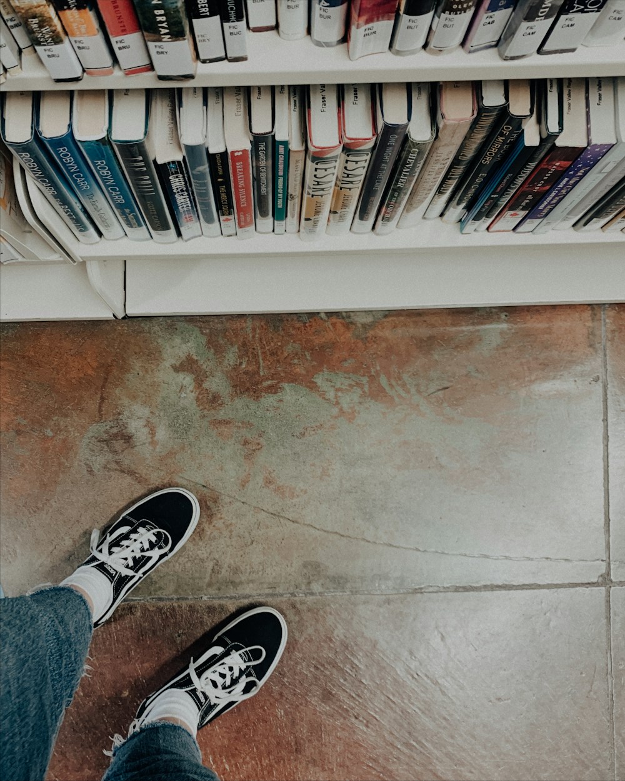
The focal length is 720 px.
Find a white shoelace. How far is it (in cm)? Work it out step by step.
Pixel: (125, 548)
Edge pixels: (91, 553), (170, 542)
Span in the image = √((170 − 91)² + (553 − 542)²) = 80 px
Physical span ≈ 13.4 cm
Depth = focal length × physical span ÷ span in the image = 720 × 13.4 ÷ 80 = 120.6 cm
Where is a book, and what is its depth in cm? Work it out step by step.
Pixel: (319, 158)
Edge pixels: (313, 239), (327, 84)
Span in the image = √((327 − 313)² + (239 − 84)²) = 156 px
Physical span ≈ 17.6 cm
Depth = focal length × physical span ÷ span in the image = 720 × 17.6 ÷ 156 = 81.2 cm
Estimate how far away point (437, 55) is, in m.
0.707
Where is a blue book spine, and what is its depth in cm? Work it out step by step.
Pixel: (83, 183)
Edge pixels: (38, 128), (118, 238)
Span in the image = √((118 − 38)² + (238 − 128)²) = 136 px
Physical span ≈ 16.4 cm
Depth = focal length × physical span ÷ span in the image = 720 × 16.4 ÷ 136 = 86.8 cm
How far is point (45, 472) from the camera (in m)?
1.256
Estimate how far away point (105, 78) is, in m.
0.710
